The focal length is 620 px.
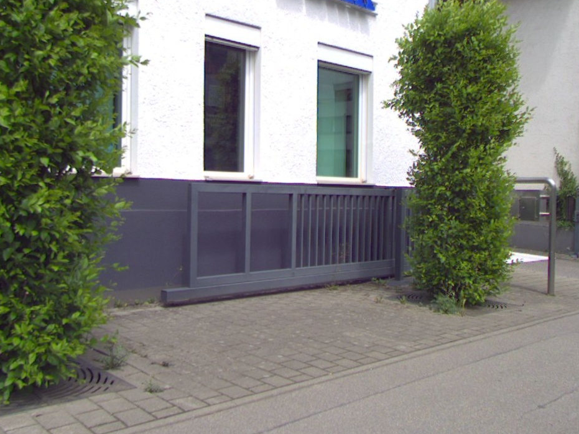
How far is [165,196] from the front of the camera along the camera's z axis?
7079mm

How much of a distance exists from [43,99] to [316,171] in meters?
5.43

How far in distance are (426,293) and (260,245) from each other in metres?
2.29

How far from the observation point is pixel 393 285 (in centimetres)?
896

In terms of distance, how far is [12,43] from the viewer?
3666 mm

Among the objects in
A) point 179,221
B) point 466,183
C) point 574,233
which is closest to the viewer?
point 179,221

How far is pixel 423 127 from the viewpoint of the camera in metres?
7.93

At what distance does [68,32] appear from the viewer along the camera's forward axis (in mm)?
3842

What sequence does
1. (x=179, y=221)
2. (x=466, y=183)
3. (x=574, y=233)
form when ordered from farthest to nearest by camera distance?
1. (x=574, y=233)
2. (x=466, y=183)
3. (x=179, y=221)

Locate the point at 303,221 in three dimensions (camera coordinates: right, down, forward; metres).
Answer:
(0.18, 0.06, 8.79)

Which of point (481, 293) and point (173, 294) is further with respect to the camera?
point (481, 293)

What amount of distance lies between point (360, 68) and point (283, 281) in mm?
3833

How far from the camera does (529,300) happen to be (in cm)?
846

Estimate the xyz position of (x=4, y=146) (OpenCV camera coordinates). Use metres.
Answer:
(-1.74, -0.42, 3.62)

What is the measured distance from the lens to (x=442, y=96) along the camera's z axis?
26.3 feet

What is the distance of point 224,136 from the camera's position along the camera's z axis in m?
11.0

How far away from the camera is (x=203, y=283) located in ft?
23.1

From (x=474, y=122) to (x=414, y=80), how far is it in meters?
0.99

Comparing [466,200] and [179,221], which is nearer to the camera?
[179,221]

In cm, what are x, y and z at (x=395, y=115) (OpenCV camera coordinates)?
(173, -161, 1037)

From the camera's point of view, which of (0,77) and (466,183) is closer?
(0,77)

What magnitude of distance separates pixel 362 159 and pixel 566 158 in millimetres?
8537

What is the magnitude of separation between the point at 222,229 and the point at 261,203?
0.75 meters
